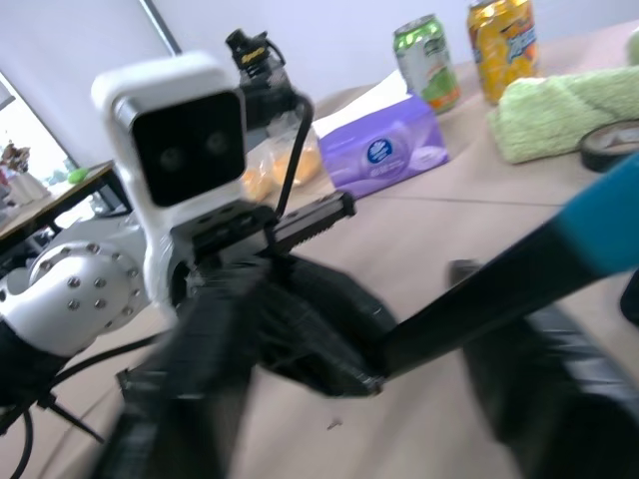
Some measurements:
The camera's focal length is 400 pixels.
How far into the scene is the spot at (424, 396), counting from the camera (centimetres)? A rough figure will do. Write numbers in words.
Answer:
Twenty centimetres.
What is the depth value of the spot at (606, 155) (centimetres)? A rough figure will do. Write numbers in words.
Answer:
Twenty-seven centimetres.
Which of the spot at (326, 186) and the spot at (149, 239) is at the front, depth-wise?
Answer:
The spot at (149, 239).
